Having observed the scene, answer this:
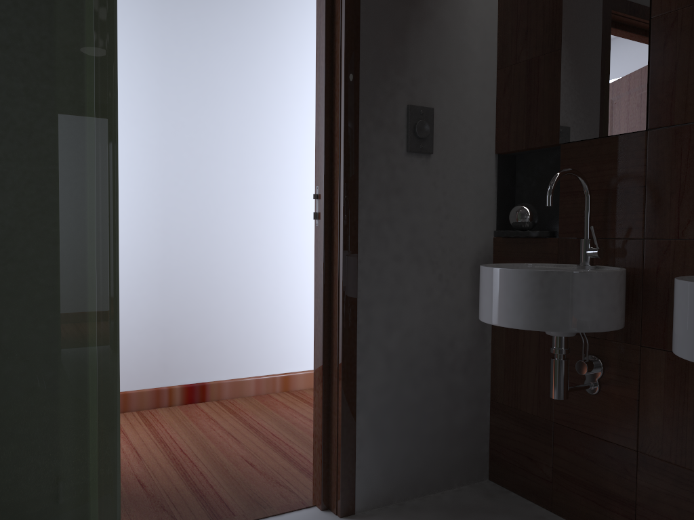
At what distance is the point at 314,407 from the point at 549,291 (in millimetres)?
957

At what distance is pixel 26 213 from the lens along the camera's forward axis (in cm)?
87

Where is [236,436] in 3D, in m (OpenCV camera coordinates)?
(-0.52, 0.83, 2.82)

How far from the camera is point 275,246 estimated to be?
358cm

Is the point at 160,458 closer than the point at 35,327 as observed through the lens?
No

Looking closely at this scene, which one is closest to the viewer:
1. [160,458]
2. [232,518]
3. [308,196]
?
[232,518]

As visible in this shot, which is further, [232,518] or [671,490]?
[232,518]

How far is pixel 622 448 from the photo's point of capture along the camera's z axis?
184 cm

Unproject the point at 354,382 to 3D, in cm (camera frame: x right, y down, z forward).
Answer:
(3, 41, 203)

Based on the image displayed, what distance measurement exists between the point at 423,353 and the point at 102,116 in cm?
152

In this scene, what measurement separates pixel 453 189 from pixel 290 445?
1366 mm

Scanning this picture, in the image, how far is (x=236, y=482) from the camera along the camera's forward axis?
2.30m

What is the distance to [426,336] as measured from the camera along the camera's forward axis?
7.15 feet

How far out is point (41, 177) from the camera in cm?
88

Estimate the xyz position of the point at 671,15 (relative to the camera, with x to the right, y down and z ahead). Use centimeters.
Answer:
(91, -69, 169)

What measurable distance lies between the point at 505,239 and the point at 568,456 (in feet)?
2.59

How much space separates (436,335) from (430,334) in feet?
0.08

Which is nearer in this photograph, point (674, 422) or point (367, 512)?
point (674, 422)

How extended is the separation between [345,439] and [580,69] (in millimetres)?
1443

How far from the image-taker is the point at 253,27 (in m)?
3.46

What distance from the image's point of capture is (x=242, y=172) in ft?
11.3

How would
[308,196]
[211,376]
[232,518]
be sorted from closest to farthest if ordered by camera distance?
[232,518] → [211,376] → [308,196]

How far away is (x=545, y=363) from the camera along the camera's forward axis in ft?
6.88
